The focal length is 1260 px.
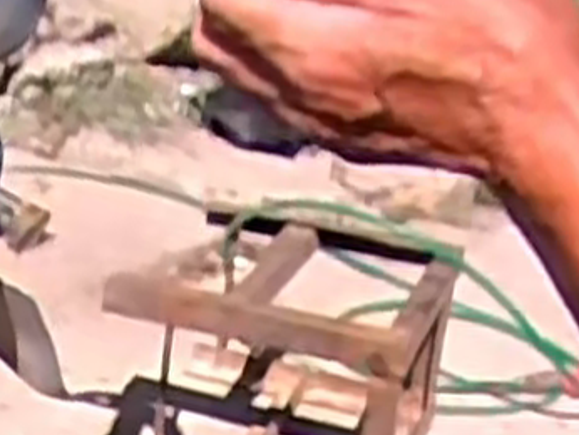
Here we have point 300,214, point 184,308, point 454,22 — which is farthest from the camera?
point 300,214

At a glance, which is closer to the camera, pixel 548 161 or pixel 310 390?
pixel 548 161

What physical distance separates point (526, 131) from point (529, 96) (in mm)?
11

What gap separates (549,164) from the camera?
1.309ft

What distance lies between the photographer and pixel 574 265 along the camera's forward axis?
40.5 cm

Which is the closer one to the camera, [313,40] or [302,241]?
[313,40]

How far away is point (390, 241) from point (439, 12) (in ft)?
3.094

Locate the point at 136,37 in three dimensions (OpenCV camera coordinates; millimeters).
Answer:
(-294, -344, 2434)

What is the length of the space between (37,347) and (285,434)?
76.9 centimetres

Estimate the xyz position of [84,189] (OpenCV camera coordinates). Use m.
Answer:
(-0.307, -0.042, 1.887)

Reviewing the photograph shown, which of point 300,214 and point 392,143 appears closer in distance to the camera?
point 392,143

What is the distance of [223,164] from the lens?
1977 mm

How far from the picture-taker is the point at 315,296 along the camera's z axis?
4.990ft

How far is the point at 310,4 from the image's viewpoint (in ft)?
1.338

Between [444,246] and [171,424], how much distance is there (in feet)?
1.117

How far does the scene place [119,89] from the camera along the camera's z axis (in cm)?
232.4

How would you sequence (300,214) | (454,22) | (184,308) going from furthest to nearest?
1. (300,214)
2. (184,308)
3. (454,22)

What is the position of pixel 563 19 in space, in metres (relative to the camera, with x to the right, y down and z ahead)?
(0.095, -0.069, 0.454)

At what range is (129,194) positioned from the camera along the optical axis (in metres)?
1.908

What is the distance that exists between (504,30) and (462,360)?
1.218 meters

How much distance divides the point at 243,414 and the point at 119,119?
96.2 cm

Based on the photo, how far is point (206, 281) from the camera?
5.800ft

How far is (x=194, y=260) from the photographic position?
67.99 inches
